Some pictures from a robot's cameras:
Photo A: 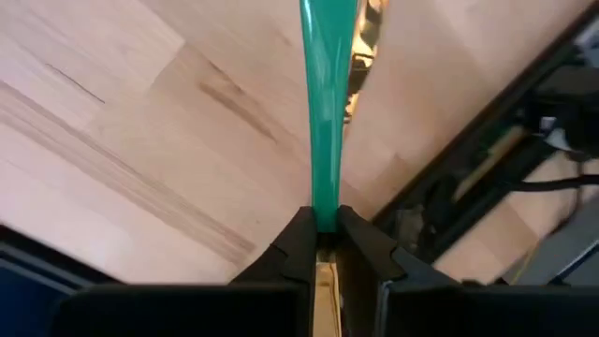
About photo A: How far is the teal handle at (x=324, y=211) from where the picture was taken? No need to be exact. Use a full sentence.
The teal handle at (x=324, y=211) lies at roughly 10cm from the camera.

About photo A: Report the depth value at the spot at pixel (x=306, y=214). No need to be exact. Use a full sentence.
The camera is separated from the spot at pixel (x=306, y=214) by 9cm.

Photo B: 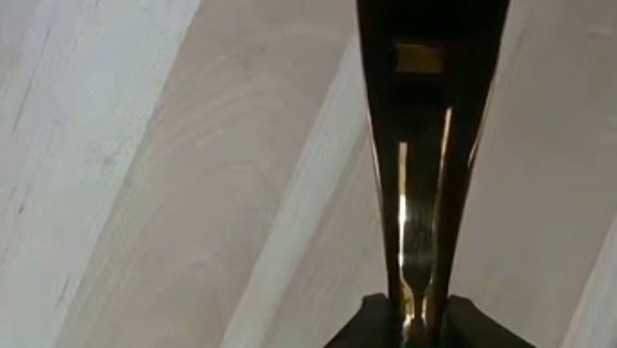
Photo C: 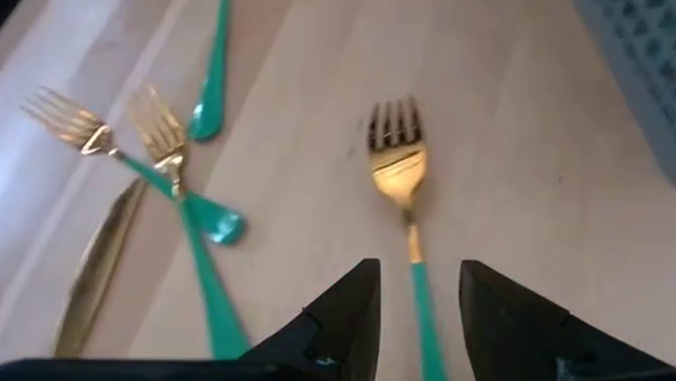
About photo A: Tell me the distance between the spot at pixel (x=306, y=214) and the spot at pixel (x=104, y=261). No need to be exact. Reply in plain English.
Straight-line distance, the spot at pixel (x=306, y=214) to the spot at pixel (x=104, y=261): 23cm.

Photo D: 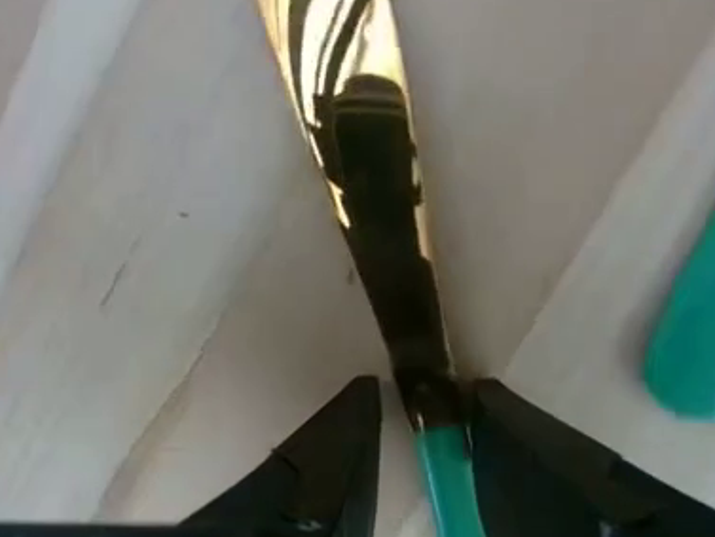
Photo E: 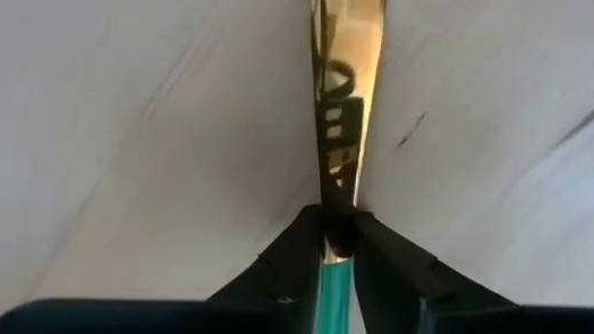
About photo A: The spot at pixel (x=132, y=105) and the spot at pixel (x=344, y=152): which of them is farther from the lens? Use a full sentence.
Of the spot at pixel (x=132, y=105) and the spot at pixel (x=344, y=152), the camera is farther from the spot at pixel (x=344, y=152).

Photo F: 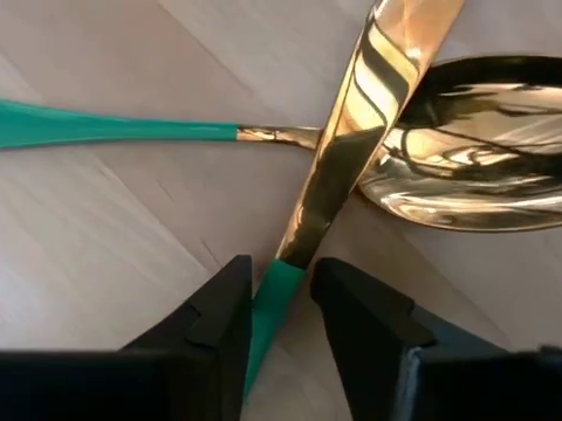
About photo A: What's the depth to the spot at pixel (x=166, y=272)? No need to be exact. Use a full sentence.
The estimated depth of the spot at pixel (x=166, y=272) from the camera is 26cm.

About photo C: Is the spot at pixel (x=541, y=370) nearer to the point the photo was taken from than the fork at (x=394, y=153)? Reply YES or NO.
YES

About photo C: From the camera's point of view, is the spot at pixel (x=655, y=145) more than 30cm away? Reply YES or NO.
NO

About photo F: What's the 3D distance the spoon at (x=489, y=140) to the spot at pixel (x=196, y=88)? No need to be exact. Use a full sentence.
A string stretched from the spoon at (x=489, y=140) to the spot at pixel (x=196, y=88) would measure 7cm.

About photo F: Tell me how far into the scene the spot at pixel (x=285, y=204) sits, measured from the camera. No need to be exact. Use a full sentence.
In camera coordinates, the spot at pixel (x=285, y=204) has a depth of 10cm.

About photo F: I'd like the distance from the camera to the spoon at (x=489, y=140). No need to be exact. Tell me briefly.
The camera is separated from the spoon at (x=489, y=140) by 9cm.

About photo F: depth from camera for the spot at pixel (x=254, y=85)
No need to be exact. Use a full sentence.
The spot at pixel (x=254, y=85) lies at roughly 10cm from the camera.

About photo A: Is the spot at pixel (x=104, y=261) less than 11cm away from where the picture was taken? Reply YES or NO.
NO

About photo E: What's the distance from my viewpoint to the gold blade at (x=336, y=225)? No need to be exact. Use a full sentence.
Along the camera's viewing axis, the gold blade at (x=336, y=225) is 10cm out.

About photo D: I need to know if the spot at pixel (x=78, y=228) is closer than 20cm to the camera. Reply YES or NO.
YES

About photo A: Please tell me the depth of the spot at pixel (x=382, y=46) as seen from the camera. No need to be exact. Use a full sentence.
By my estimate, the spot at pixel (x=382, y=46) is 23cm from the camera.

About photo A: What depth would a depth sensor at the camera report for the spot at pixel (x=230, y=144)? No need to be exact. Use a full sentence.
By my estimate, the spot at pixel (x=230, y=144) is 23cm from the camera.

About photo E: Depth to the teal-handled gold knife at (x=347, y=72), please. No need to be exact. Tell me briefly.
The depth of the teal-handled gold knife at (x=347, y=72) is 8cm.

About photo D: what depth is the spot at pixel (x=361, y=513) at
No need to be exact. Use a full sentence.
Relative to the camera, the spot at pixel (x=361, y=513) sits at a depth of 8cm.

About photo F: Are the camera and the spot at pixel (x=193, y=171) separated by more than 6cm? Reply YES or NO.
YES

